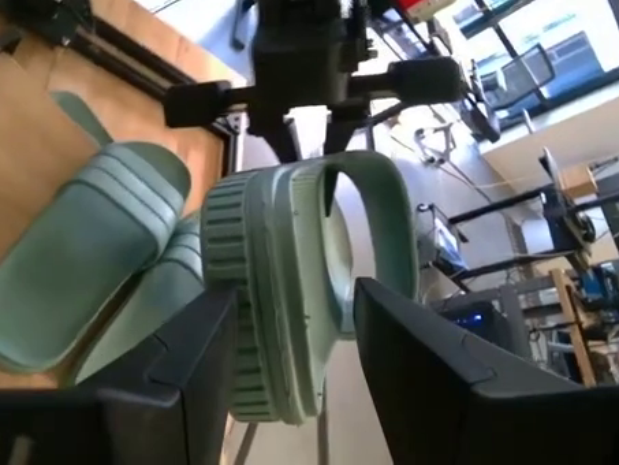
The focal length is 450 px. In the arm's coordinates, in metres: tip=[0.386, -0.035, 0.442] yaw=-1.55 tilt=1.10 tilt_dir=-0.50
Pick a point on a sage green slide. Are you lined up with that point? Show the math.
Sage green slide: pixel (286, 287)
Where the gripper would land, going straight down: (289, 300)
Gap right in the picture ≈ -0.001 m
Gap up in the picture ≈ 0.004 m
Picture right, in the arm's axes = (cos(yaw), sin(yaw)) = (cos(-1.55), sin(-1.55)) = (0.021, -1.000)
Picture up, in the arm's axes = (-sin(yaw), cos(yaw)) = (1.000, 0.021)
Move = gap right × picture right + gap up × picture up = -0.001 × (0.021, -1.000) + 0.004 × (1.000, 0.021) = (0.004, 0.001) m
New position = tip + move = (0.386, -0.035) + (0.004, 0.001) = (0.390, -0.034) m
Length of the move = √(0.004² + 0.001²) = 0.004 m
Lined up (within 0.02 m)? 0.004 < 0.02, so yes
